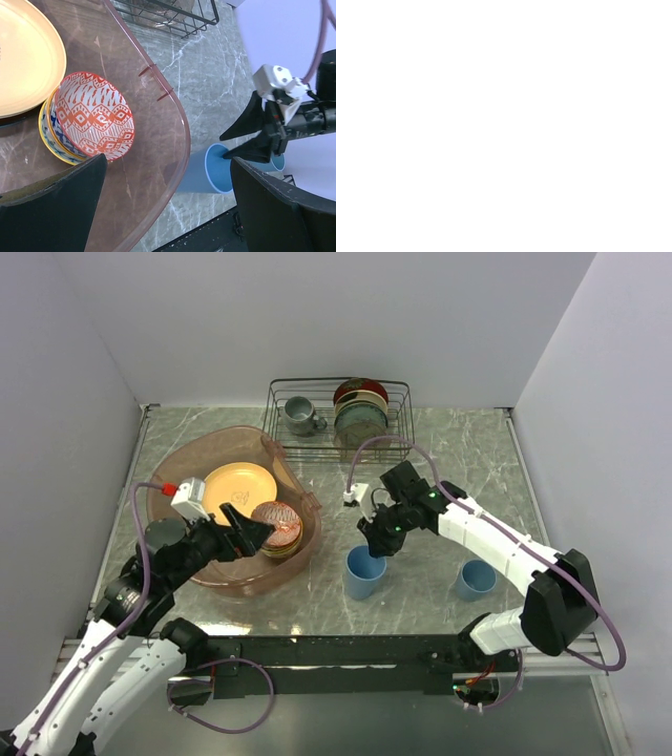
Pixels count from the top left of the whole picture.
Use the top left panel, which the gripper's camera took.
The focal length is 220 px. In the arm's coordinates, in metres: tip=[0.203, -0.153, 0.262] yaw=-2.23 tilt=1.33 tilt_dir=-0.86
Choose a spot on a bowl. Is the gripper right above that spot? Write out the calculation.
Bowl: at (94, 116)
Going straight down, the gripper lands at: (68, 190)
Offset right in the picture ≈ -0.002 m
Offset up in the picture ≈ 0.100 m
Picture right, in the arm's axes = (cos(yaw), sin(yaw)) = (cos(-2.23), sin(-2.23)) = (-0.612, -0.790)
Picture up, in the arm's axes = (-sin(yaw), cos(yaw)) = (0.790, -0.612)
Move = offset right × picture right + offset up × picture up = -0.002 × (-0.612, -0.790) + 0.100 × (0.790, -0.612) = (0.080, -0.060) m
Target = tip + move = (0.203, -0.153) + (0.080, -0.060) = (0.283, -0.213) m
Length of the move = √(0.080² + (-0.060)²) = 0.100 m
Lined up (within 0.02 m)? 0.100 ≥ 0.02, so no
